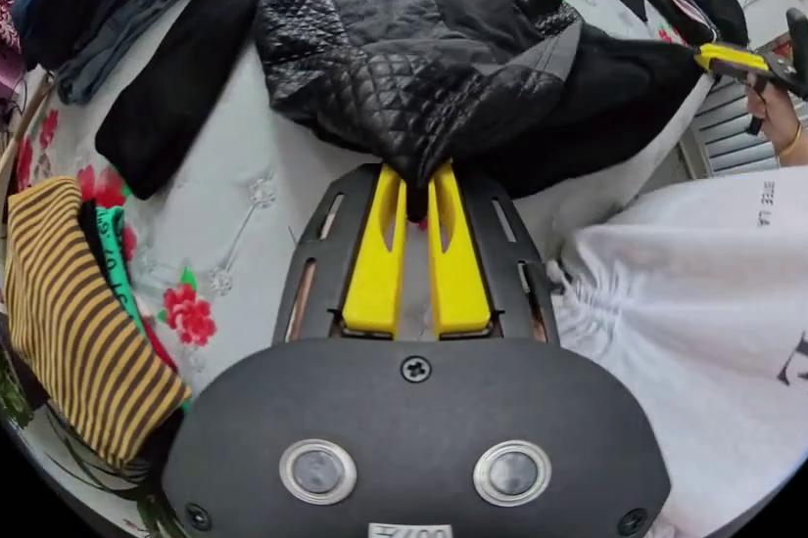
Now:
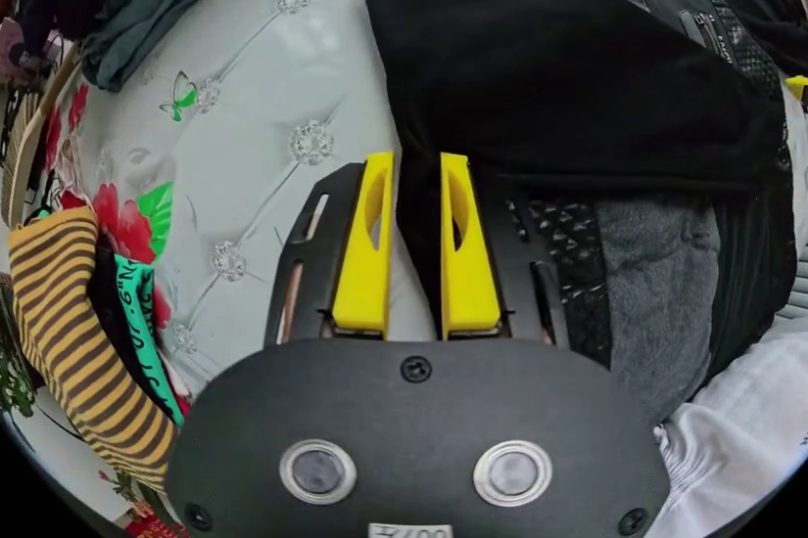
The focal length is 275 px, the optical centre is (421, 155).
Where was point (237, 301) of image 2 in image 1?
[184, 202]
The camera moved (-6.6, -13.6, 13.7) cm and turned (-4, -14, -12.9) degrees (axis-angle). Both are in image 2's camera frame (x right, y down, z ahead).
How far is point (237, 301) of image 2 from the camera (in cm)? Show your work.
Same point in image 1: (184, 202)
Lens distortion: too large to triangulate
Estimated depth ≈ 17.1 cm
